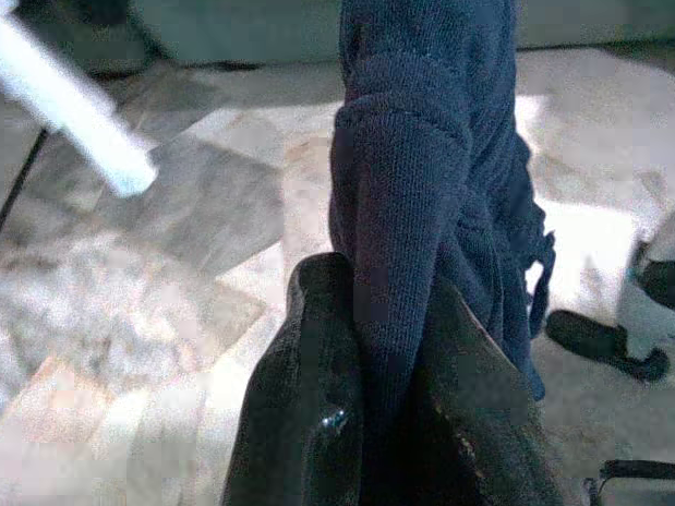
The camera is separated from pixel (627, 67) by 101.0 cm.
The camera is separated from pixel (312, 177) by 101.4 cm.
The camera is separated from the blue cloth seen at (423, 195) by 6.4 cm.
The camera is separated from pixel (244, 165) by 106.1 cm.
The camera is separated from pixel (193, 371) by 87.5 cm.
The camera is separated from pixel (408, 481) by 6.4 cm.
